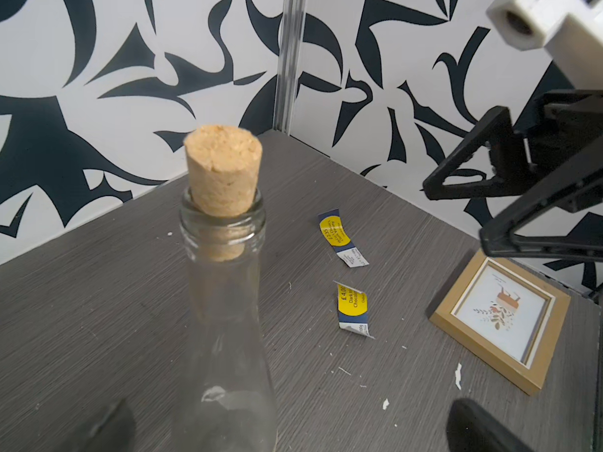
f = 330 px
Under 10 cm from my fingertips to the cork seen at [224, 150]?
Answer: yes
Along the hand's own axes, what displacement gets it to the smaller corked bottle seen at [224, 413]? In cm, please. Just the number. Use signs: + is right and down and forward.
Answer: [-3.1, 6.7, 5.0]
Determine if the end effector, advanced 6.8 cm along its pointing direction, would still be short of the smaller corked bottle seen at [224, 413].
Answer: no
